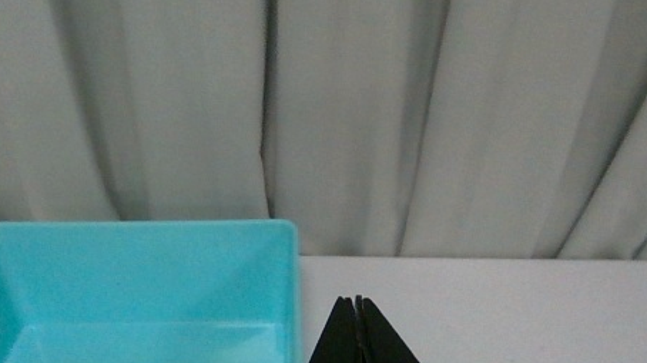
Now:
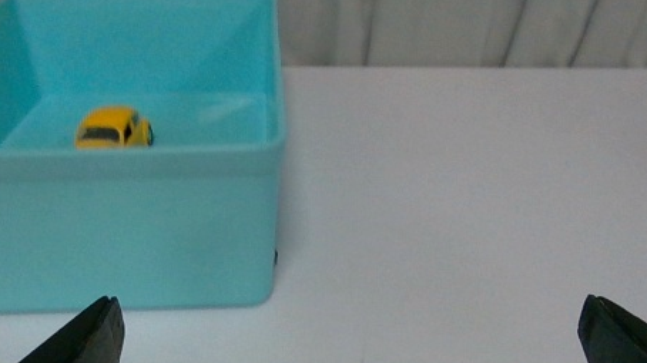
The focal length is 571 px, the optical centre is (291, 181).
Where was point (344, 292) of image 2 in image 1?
out of view
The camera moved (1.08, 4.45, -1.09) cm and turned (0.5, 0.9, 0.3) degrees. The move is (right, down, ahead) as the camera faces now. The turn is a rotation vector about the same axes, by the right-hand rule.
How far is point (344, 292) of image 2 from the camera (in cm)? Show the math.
In image 1: out of view, so can't triangulate
Estimated depth ~ 34.8 cm
